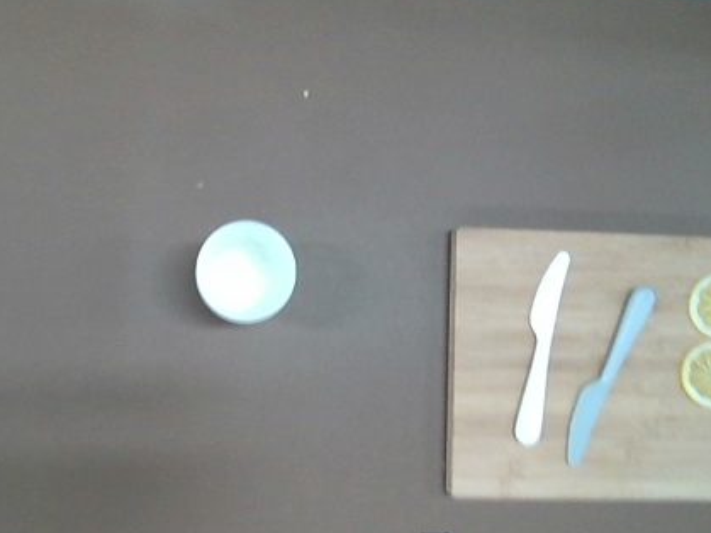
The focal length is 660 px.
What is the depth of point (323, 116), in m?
0.593
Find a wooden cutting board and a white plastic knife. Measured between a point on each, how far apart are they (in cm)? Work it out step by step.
Wooden cutting board: at (659, 448), depth ≈ 58.7 cm
White plastic knife: at (548, 292), depth ≈ 58.3 cm
Gap in the image plane ≈ 17.4 cm
Depth gap = 58.7 - 58.3 = 0.4 cm
Distance = √(gap in the image plane² + depth gap²) = √(17.4² + 0.4²) = 17.4 cm
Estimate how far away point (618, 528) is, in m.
0.594
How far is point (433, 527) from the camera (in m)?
0.585
